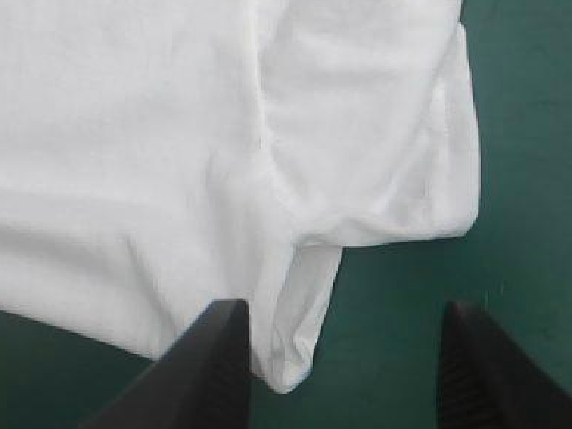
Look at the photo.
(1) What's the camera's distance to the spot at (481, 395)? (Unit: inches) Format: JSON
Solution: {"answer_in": 3.7}
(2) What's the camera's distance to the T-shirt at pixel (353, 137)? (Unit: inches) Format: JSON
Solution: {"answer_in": 11.0}
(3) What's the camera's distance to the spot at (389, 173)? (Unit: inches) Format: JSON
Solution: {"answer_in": 10.9}
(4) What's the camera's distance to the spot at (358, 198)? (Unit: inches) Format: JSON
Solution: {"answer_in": 11.1}
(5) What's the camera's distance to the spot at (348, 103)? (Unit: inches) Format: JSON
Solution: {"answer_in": 11.0}
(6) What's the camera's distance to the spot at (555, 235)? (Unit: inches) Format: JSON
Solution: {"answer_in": 10.7}
